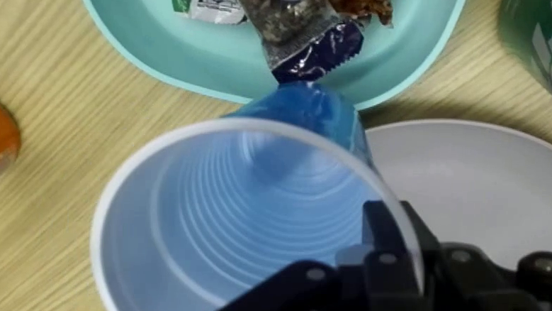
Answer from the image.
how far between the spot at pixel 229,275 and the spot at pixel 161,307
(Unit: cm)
3.3 cm
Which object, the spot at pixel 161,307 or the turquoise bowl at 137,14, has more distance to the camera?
The turquoise bowl at 137,14
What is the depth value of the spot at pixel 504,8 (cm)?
25.7 cm
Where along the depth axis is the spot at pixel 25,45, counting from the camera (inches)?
12.2 in
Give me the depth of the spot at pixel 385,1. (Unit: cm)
24.7 cm
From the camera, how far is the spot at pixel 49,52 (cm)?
30.9 cm
